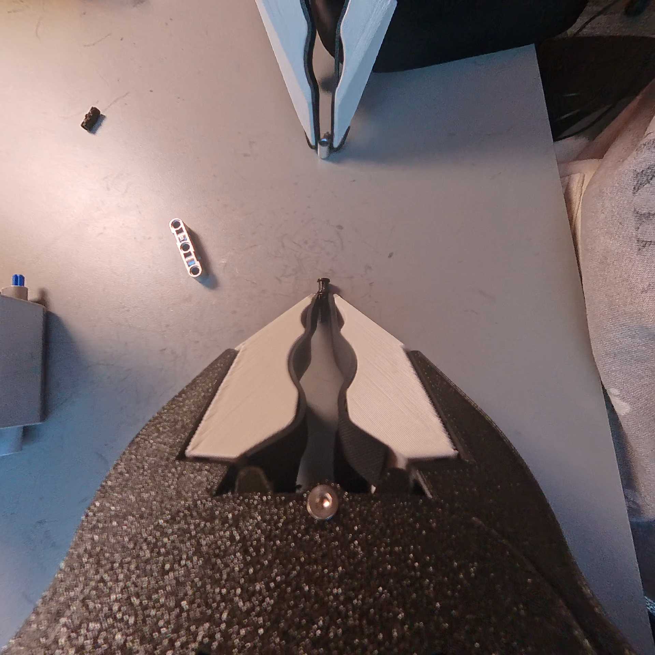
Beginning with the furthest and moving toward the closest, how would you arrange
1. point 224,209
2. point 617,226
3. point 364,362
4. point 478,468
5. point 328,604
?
point 224,209 → point 617,226 → point 364,362 → point 478,468 → point 328,604

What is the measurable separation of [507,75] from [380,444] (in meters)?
0.251

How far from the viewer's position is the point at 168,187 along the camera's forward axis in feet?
0.572

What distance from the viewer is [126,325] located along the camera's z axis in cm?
15.6

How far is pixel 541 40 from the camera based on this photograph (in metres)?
0.187

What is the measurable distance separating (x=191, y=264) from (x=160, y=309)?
0.031m

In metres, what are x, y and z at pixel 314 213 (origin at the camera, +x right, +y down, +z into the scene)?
(-0.008, -0.070, 0.167)

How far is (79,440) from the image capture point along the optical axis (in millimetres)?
144

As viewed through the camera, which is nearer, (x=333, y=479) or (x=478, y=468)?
(x=478, y=468)

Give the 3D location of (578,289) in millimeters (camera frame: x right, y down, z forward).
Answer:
(138, -21, 152)

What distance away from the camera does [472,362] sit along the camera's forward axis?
5.75 inches

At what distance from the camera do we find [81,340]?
155 millimetres

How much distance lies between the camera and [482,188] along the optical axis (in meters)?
0.166

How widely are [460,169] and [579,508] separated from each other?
7.52 inches

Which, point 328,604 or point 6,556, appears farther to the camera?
point 6,556

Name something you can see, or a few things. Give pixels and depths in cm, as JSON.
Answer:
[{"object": "small black connector", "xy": [92, 118], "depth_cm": 18.2}, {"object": "thin black pin", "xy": [323, 288], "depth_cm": 15.3}, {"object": "blue peg", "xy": [18, 280], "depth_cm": 15.4}, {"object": "grey table", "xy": [443, 219], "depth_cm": 16.3}, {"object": "grey five-hole beam", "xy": [186, 252], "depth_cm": 15.7}]

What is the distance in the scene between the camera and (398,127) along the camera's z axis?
0.177m

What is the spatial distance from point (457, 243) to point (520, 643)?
16.1 cm
